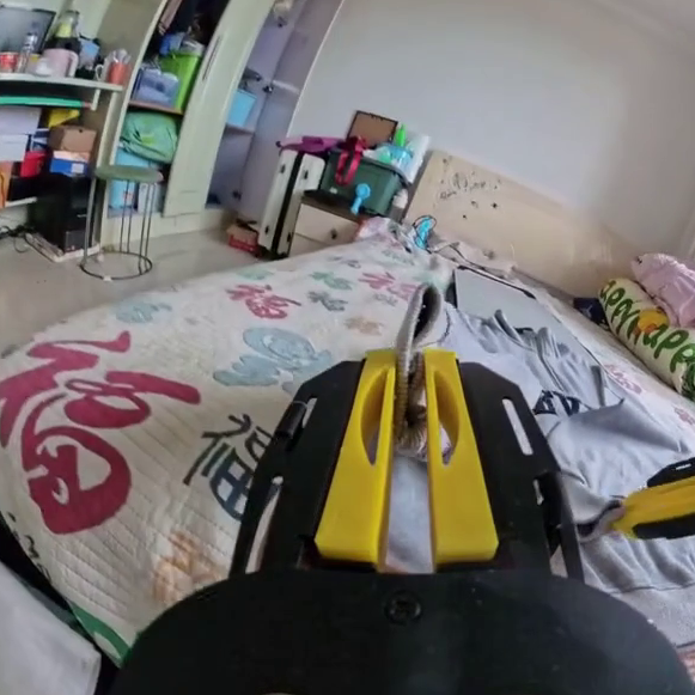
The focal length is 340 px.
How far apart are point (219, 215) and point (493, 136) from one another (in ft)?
8.38

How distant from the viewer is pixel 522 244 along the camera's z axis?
7.783ft

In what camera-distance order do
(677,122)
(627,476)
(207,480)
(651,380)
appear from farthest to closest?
(677,122) > (651,380) > (627,476) > (207,480)

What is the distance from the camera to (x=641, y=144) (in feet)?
5.78

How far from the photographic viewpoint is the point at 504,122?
7.095ft

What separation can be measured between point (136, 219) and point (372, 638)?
291.1 centimetres

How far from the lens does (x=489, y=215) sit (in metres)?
2.39

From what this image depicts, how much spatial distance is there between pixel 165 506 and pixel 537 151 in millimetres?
3052

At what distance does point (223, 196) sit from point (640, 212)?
12.789 ft

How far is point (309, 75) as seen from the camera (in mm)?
2496

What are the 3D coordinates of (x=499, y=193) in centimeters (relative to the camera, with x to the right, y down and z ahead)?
(117.8, -125.3, 233.6)

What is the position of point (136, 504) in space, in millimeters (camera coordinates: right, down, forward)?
(-187, 131, 246)

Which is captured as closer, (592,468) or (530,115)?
(592,468)

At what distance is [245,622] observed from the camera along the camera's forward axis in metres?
0.05

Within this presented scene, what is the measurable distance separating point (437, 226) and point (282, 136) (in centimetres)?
168.4

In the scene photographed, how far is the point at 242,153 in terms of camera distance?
2996mm

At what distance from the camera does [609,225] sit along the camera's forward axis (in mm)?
2115

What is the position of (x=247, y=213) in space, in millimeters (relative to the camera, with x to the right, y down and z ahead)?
(-1033, -1307, 3160)

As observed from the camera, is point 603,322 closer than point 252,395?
No

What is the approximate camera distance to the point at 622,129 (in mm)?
1795

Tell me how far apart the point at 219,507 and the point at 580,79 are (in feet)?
11.24

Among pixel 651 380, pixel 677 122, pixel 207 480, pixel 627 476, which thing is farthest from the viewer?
pixel 677 122

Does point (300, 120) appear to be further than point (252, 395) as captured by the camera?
Yes
